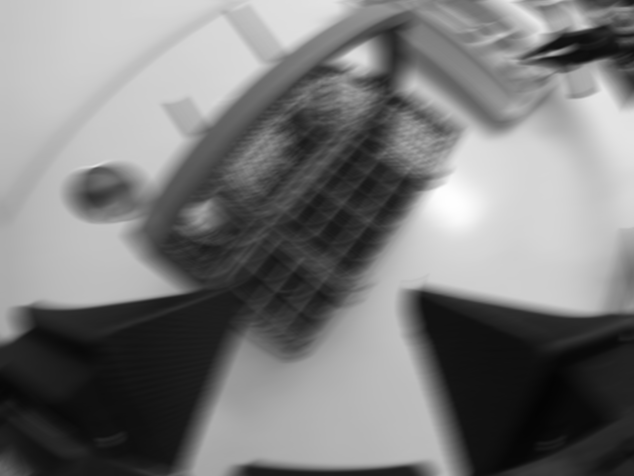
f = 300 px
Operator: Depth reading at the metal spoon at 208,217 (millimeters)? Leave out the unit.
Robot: 181
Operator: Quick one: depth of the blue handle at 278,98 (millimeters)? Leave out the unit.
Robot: 114
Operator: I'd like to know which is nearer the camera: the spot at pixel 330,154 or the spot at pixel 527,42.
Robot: spot at pixel 330,154
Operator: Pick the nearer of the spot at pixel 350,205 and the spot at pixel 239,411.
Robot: spot at pixel 350,205
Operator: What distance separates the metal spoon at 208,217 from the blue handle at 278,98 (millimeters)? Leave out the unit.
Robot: 96
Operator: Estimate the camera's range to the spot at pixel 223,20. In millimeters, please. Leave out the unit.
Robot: 473
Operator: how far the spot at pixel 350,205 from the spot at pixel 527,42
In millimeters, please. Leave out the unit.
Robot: 516
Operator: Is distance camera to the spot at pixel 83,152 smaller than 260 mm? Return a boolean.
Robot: False
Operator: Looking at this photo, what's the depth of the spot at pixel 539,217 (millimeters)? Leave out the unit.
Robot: 308
